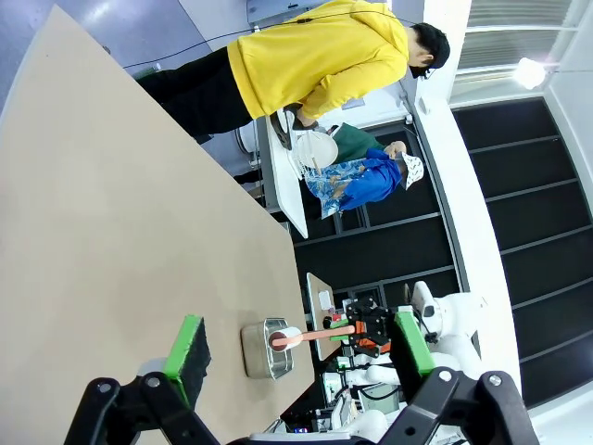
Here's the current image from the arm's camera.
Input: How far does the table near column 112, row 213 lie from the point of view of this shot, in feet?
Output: 1.2
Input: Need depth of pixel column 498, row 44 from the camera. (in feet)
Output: 9.8
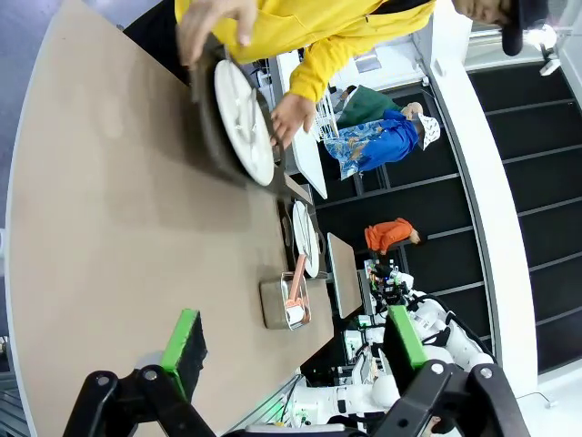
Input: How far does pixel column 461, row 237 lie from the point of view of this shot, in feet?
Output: 11.6
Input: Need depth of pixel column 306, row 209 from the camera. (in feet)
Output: 3.8
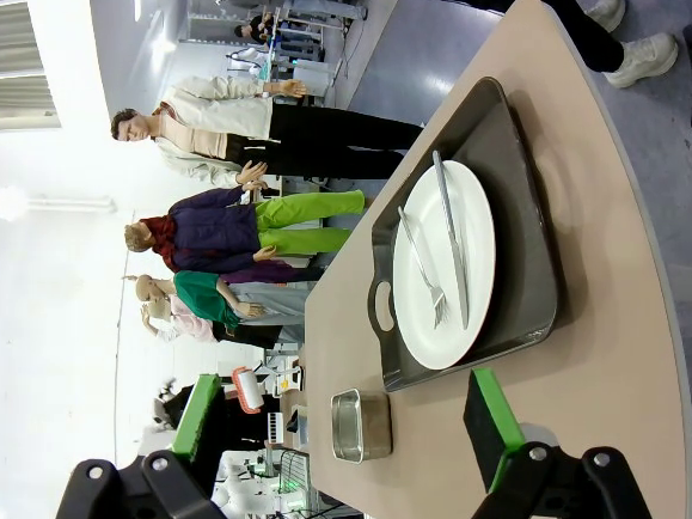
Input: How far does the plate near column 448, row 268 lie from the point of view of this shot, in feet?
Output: 1.7
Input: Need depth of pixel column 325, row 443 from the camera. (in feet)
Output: 3.5
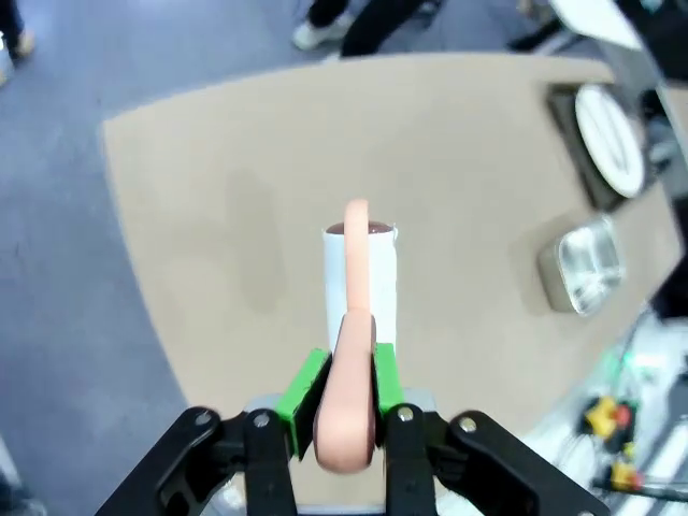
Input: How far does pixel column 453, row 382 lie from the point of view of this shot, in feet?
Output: 1.6
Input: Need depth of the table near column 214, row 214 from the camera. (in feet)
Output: 1.4
